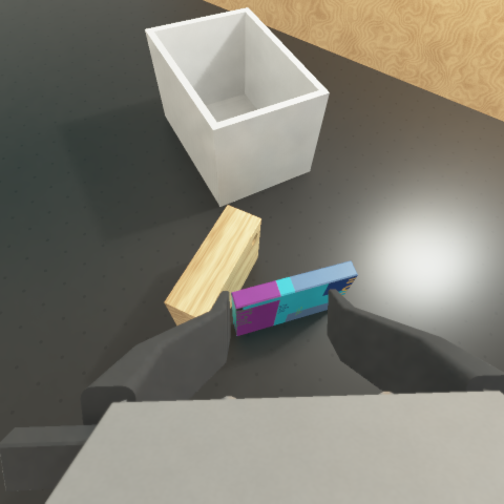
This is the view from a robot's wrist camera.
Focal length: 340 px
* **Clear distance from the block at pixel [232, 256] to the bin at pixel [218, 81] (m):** 0.042
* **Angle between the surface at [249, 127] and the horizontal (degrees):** 90
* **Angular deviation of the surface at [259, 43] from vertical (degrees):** 0
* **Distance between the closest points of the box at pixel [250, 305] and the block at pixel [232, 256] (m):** 0.007
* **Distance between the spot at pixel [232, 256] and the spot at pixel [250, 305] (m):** 0.037
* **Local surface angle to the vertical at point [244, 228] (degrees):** 90
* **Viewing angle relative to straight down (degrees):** 29
